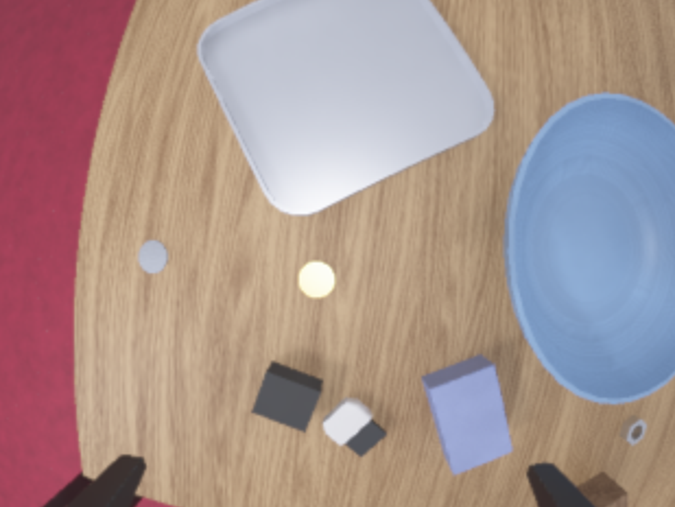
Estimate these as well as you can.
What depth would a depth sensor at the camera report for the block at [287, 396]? about 20.0 centimeters
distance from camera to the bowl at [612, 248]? about 21.6 centimeters
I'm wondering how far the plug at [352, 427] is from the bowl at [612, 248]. about 20.5 centimeters
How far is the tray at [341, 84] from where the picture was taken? about 21.8 centimeters
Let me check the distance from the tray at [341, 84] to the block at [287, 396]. about 18.2 centimeters
